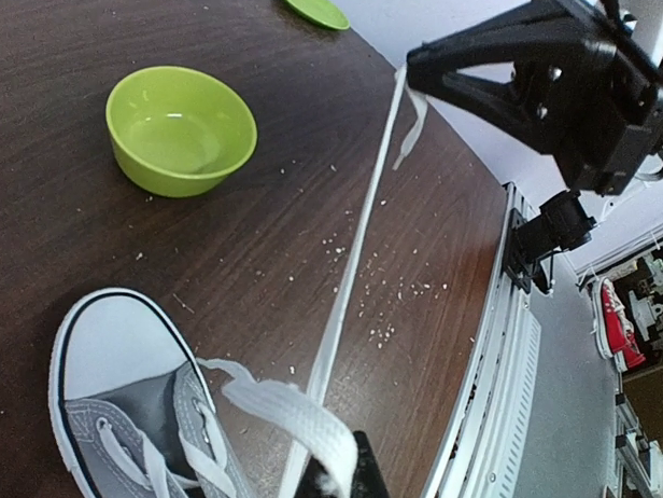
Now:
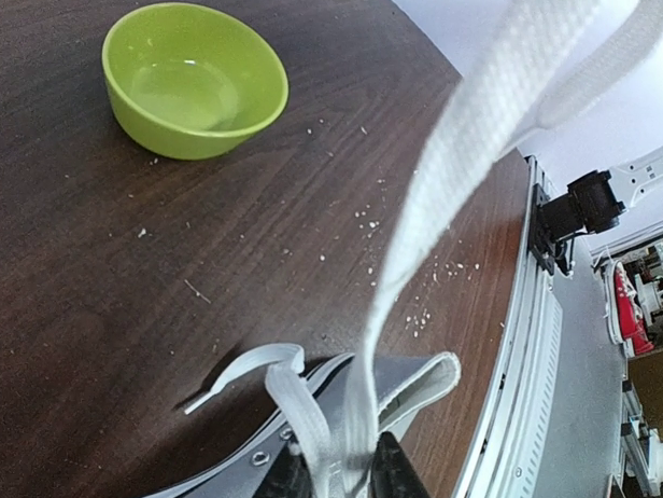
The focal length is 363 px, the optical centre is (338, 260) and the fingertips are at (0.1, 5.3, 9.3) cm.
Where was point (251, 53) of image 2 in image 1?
[227, 107]
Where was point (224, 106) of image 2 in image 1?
[206, 152]
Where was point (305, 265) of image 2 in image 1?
[275, 284]
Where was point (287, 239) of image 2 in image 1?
[260, 263]
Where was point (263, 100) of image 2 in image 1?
[237, 146]
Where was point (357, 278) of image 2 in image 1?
[323, 296]
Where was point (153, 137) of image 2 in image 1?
[147, 179]
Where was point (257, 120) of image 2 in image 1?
[232, 163]
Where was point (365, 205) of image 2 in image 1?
[332, 233]
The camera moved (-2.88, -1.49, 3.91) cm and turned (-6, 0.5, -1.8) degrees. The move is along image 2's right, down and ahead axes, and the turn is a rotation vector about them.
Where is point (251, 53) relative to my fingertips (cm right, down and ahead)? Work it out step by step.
Same point in image 1: (227, 107)
Lens distortion: large, but it has little effect on this depth
Corrected for the turn = (227, 107) rotated by (6, -0.5, 1.8) degrees = (223, 56)
Shift in x = 223 - 251 = -28 px
Pixels from centre = 223 - 338 = -115 px
Depth = (focal length · move right - pixels from centre · move ahead) / shift = (363 · (-2.88) - (-115) · 3.91) / (-28) = (-1045.44 - (-449.65)) / (-28) = -595.79 / (-28) = 21.3 cm
Right of the camera ≈ -5.9 cm
Down from the camera ≈ -13.9 cm
From the fingertips = (right, down, depth) - fingertips = (-5.9, -13.9, 21.3) - (0.1, 5.3, 9.3) = (-6.0, -19.2, 12.0) cm
Between the fingers? no
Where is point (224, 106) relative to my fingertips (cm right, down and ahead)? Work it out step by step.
Same point in image 1: (206, 152)
Lens distortion: large, but it has little effect on this depth
Corrected for the turn = (206, 152) rotated by (6, -0.5, 1.8) degrees = (201, 104)
Shift in x = 201 - 224 = -23 px
Pixels from centre = 201 - 338 = -137 px
Depth = (focal length · move right - pixels from centre · move ahead) / shift = (363 · (-2.88) - (-137) · 3.91) / (-23) = (-1045.44 - (-535.67)) / (-23) = -509.77 / (-23) = 22.2 cm
Right of the camera ≈ -7.7 cm
Down from the camera ≈ -10.4 cm
From the fingertips = (right, down, depth) - fingertips = (-7.7, -10.4, 22.2) - (0.1, 5.3, 9.3) = (-7.8, -15.7, 12.9) cm
Between the fingers? no
